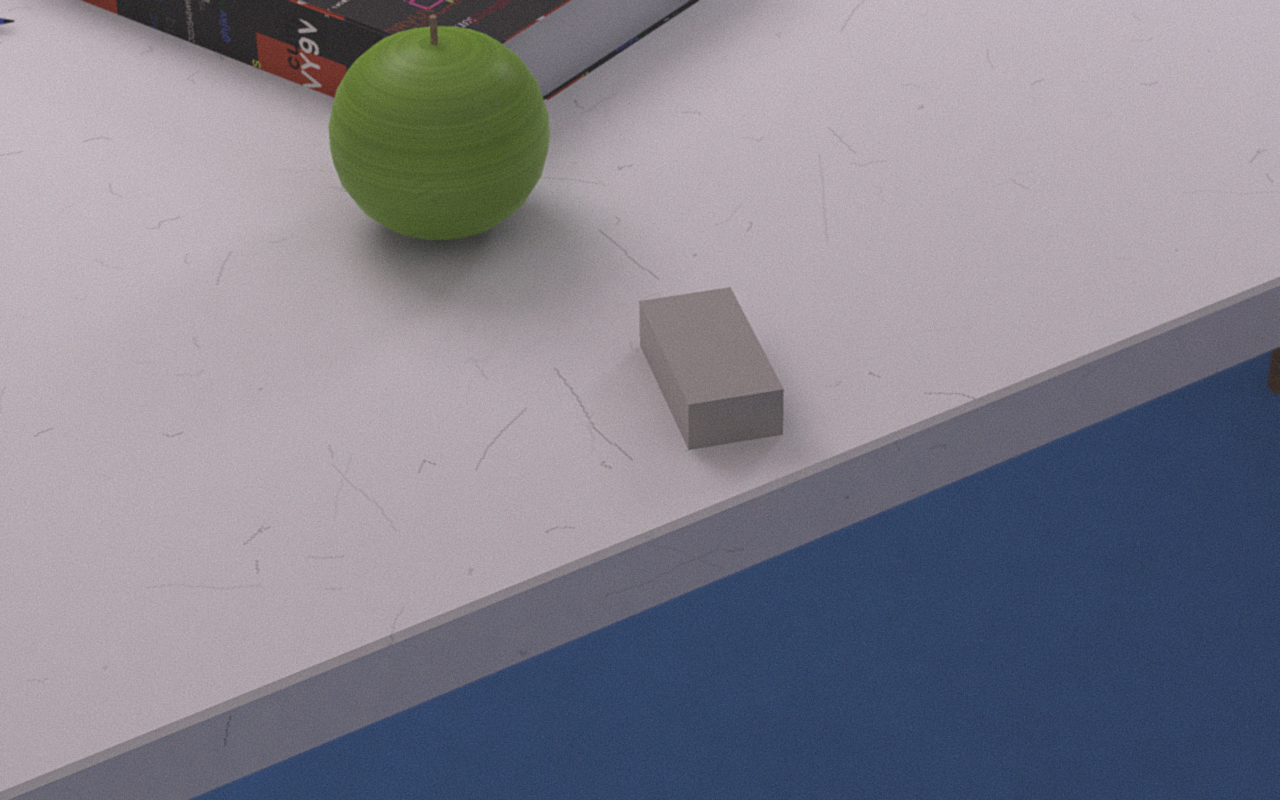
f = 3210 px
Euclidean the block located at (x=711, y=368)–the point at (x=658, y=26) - 26 cm
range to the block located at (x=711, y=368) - 101 cm
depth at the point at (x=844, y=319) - 106 cm
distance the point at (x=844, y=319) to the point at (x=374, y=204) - 16 cm
